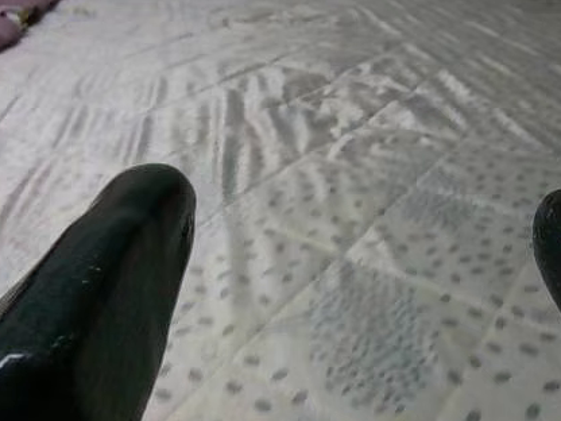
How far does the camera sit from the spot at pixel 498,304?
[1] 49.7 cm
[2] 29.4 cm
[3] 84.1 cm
2
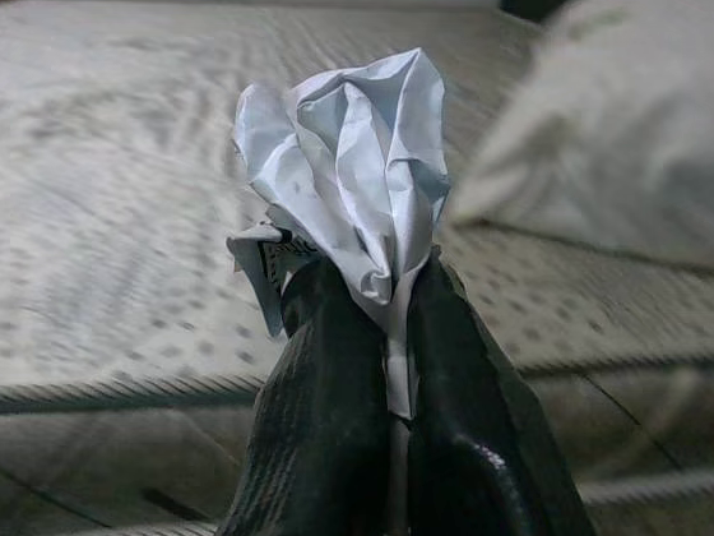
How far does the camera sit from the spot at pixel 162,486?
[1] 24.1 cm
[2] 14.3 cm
1
